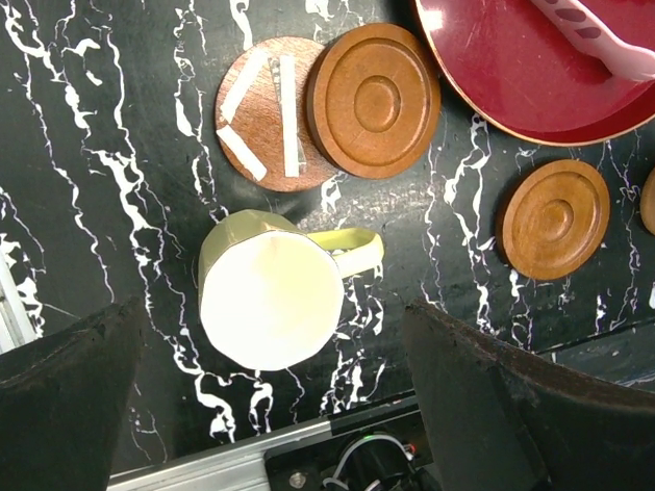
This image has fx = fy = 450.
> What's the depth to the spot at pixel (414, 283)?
about 41.0 cm
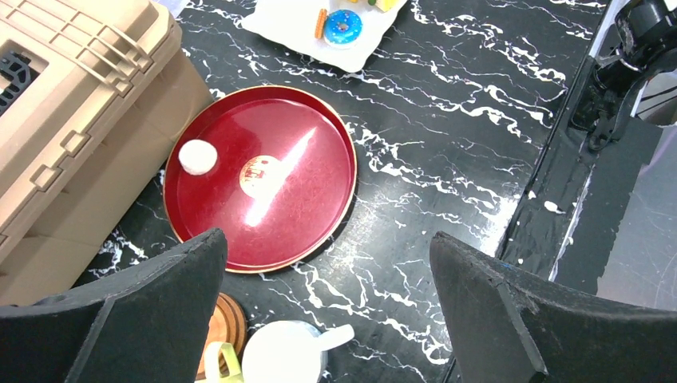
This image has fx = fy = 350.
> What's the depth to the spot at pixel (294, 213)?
about 51.7 cm
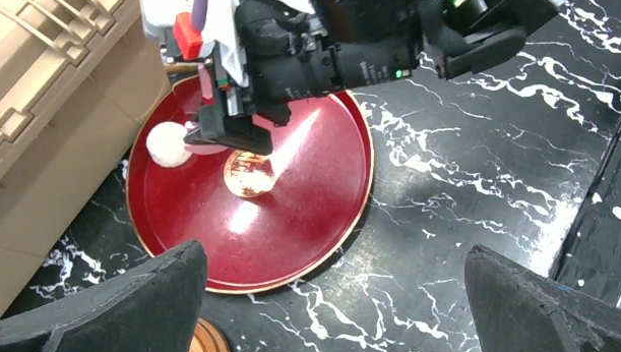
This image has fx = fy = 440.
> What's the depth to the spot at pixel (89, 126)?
about 50.8 cm
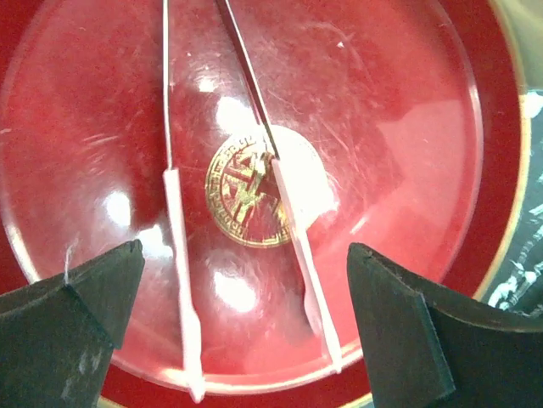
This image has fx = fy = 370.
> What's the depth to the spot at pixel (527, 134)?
about 21.5 cm
